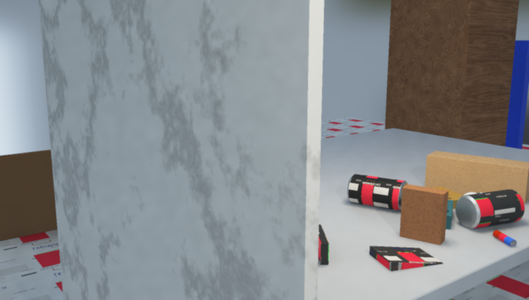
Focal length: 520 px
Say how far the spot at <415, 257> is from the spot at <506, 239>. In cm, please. 19.8
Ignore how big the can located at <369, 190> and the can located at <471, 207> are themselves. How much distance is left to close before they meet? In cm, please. 11.0
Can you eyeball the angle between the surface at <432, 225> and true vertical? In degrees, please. 0
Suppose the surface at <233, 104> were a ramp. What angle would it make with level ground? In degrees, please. 90
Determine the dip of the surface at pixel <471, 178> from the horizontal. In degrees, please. 90
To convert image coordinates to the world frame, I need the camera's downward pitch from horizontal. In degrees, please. 12
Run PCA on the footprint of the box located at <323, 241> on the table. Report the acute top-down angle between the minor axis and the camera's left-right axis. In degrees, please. 2
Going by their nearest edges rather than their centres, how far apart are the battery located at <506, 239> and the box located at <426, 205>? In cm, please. 9.6
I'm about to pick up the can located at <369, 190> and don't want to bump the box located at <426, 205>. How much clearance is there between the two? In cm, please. 10.6
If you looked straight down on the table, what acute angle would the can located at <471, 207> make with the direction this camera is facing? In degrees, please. 68
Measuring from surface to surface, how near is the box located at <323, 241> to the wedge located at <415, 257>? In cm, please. 7.8
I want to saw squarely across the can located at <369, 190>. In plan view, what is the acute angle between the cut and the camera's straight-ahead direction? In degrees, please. 32
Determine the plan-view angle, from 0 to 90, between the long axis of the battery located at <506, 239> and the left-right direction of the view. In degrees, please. 79
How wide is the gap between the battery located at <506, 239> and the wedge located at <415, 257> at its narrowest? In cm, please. 15.4
